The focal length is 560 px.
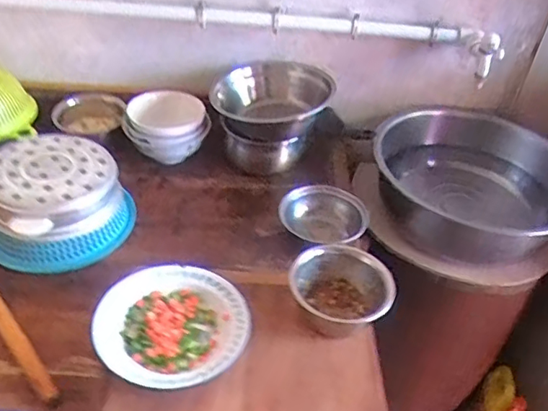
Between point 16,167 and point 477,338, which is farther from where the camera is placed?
point 477,338

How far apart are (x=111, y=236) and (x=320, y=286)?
1.114ft

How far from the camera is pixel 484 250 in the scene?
94.6cm

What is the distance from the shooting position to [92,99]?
105.7cm

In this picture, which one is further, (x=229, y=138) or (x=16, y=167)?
(x=229, y=138)

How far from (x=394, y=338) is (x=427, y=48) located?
1.939 feet

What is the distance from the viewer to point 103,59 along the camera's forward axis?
3.498 feet

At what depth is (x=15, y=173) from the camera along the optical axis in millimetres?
837

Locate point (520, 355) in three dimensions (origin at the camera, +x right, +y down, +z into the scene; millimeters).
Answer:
(547, 334, 1251)

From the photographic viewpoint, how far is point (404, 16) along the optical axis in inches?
39.84

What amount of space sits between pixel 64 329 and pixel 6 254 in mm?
185

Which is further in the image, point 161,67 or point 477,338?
point 477,338

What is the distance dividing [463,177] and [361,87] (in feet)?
0.873

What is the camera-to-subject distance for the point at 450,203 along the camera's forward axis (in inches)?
41.45

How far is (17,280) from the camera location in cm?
82.9

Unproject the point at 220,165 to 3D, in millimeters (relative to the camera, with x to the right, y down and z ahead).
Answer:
(-97, -72, 1019)

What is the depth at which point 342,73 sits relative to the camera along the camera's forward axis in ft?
3.636

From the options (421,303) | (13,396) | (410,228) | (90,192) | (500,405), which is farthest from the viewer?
(500,405)

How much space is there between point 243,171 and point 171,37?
26.7 centimetres

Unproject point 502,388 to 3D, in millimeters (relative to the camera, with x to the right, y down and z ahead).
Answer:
(522, 418, 1287)

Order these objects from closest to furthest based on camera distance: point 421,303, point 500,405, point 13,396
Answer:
point 13,396 < point 421,303 < point 500,405

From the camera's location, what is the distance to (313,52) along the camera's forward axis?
1.083m

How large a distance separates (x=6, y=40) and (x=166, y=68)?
306mm
